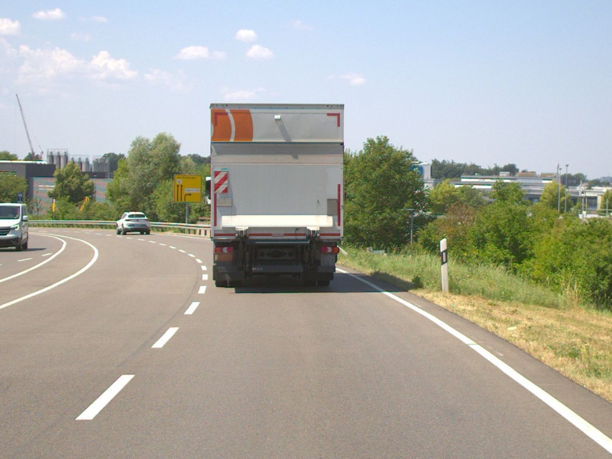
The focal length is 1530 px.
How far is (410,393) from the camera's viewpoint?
12.5 m

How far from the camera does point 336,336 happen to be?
18.0 meters

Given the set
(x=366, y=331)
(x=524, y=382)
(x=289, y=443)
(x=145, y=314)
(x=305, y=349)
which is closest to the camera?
(x=289, y=443)

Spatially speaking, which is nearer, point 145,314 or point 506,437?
point 506,437

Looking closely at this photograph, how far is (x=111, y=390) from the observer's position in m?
12.9

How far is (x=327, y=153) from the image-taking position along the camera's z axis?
2851cm

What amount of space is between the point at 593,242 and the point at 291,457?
5135 cm

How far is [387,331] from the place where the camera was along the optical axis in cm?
1867

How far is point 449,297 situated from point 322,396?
13.7m

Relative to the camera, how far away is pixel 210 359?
1553 cm

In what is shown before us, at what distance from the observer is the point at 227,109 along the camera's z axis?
92.1ft

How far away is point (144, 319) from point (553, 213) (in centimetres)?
4846

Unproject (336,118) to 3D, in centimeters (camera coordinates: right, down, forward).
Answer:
(57, -205, 2853)

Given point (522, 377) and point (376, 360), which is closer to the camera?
point (522, 377)

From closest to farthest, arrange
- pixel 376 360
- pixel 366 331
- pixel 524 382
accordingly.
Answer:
pixel 524 382
pixel 376 360
pixel 366 331

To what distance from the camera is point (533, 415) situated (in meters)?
11.1

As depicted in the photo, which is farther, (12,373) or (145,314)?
(145,314)

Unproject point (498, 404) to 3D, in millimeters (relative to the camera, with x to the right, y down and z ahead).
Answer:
(1482, 1335, 11762)

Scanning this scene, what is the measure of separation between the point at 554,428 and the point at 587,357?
5.14 m

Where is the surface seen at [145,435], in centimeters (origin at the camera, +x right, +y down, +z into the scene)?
(-107, 136, 1023)

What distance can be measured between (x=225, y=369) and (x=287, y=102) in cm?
1447

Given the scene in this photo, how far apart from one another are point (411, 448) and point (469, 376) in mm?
4214

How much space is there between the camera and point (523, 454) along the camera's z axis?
935cm
